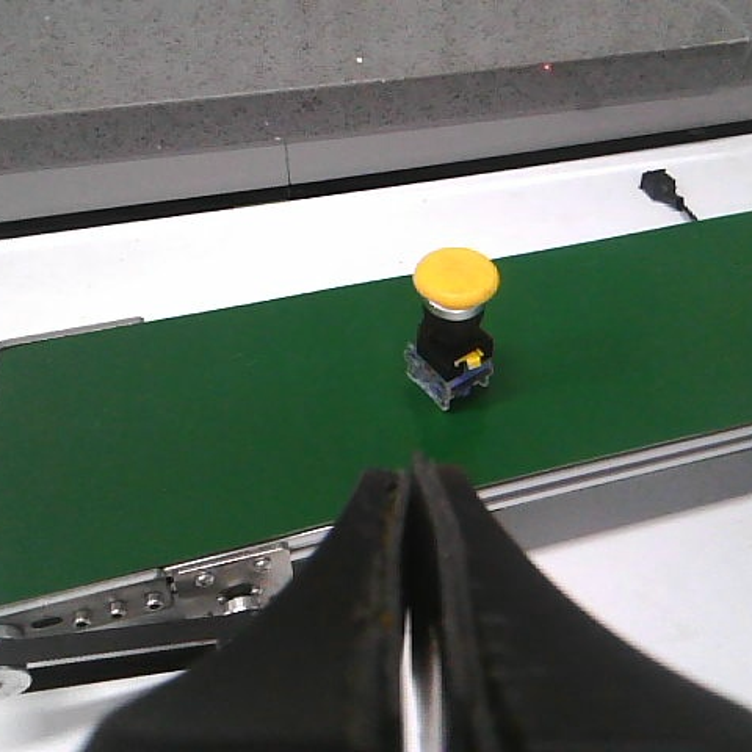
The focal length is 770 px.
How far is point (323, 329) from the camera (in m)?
0.42
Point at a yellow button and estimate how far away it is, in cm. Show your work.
Pixel: (455, 278)
Edges: (414, 278), (498, 278)
Size in pixels = 498 - 414 = 84 px
Real size ≈ 3.7 cm
Depth = focal length · real size / size in pixels = 770 · 3.7 / 84 = 33.9 cm
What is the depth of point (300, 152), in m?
0.59
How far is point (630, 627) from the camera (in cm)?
38.8
